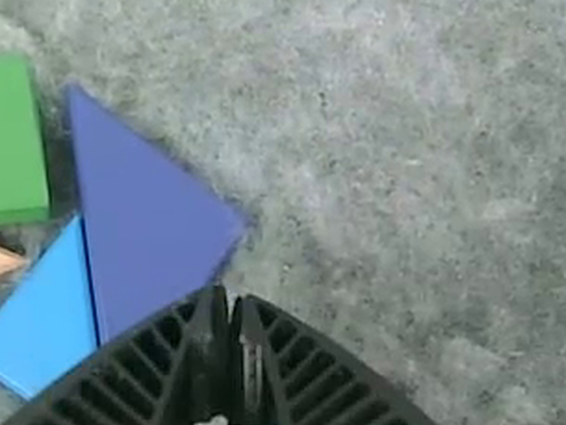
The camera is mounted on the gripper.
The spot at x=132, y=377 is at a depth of 111 mm.
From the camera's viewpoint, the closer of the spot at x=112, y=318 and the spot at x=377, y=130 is the spot at x=112, y=318.
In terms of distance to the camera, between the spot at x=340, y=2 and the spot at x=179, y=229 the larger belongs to the spot at x=340, y=2.
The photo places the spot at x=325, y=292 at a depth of 182 mm.
